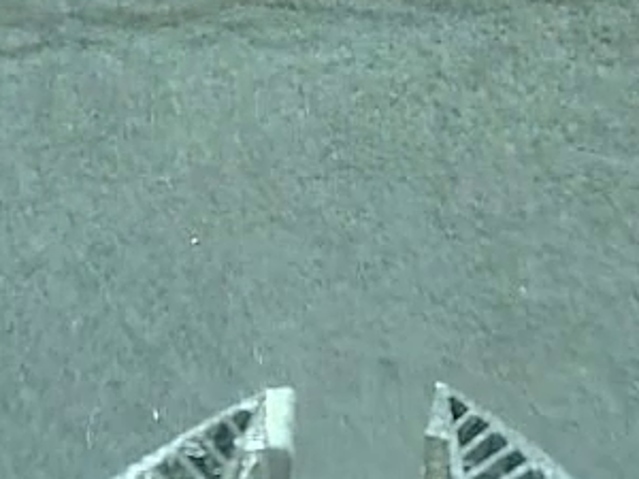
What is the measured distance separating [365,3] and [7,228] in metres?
0.103

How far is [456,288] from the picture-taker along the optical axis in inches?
8.52

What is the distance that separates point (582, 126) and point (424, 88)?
0.038 metres

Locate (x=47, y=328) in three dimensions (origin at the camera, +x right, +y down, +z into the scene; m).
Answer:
(-0.063, 0.021, 0.230)

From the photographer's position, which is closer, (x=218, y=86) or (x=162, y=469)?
(x=162, y=469)

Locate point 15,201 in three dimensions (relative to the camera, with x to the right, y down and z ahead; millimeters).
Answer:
(-74, -9, 241)

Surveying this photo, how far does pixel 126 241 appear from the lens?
0.236 meters

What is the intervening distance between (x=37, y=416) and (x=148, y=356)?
0.028 meters

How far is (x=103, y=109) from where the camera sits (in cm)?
24.5

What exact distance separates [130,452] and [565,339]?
9.9cm

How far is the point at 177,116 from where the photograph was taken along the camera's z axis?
241 millimetres

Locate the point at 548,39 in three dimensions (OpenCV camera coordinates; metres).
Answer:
(0.053, -0.047, 0.225)

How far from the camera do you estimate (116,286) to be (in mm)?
233

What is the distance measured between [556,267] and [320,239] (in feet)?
0.180

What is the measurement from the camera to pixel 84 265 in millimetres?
235

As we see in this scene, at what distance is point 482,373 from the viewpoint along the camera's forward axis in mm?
209

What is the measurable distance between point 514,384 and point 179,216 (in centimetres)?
8.9

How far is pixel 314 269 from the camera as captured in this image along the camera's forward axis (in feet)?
0.743

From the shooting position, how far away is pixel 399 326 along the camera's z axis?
8.54 inches
